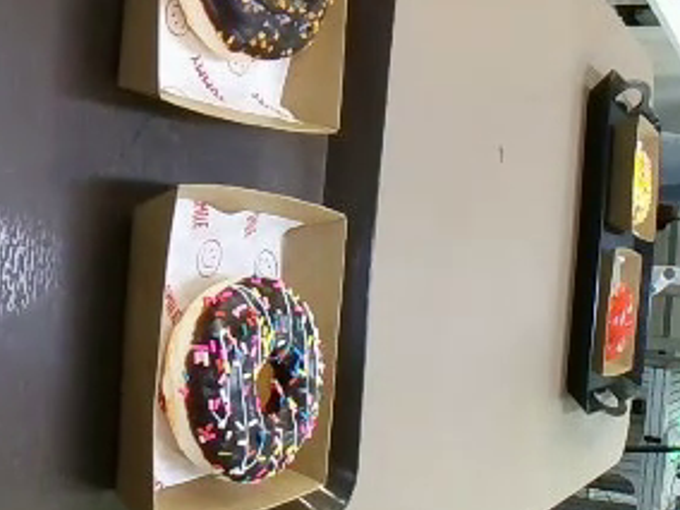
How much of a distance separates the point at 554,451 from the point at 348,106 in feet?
1.79

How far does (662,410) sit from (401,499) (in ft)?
7.46

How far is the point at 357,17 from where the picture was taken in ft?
1.61

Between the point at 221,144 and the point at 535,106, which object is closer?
the point at 221,144

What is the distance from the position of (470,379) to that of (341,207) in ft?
0.85

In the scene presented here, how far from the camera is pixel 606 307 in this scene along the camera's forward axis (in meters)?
0.90

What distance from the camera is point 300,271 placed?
0.44 m

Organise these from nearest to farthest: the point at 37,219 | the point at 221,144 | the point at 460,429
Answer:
the point at 37,219, the point at 221,144, the point at 460,429

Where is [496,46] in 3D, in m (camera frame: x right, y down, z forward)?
(0.125, -0.174, 0.697)

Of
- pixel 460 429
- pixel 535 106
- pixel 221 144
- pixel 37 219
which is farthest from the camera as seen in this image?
pixel 535 106

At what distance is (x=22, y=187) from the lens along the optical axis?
319mm

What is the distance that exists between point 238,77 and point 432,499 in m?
0.37

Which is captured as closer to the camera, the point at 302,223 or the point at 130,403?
the point at 130,403

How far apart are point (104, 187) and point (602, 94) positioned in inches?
28.16

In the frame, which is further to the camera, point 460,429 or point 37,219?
point 460,429

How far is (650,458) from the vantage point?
2538mm

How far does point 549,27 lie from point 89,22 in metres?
0.56

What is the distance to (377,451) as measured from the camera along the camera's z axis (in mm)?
563

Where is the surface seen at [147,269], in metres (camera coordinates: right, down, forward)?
(-0.079, 0.005, 0.351)

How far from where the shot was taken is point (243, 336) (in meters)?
0.38

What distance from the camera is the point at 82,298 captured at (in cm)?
34.7

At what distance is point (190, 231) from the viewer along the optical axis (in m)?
0.38

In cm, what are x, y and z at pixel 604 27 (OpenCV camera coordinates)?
(30.1, -27.3, 96.2)
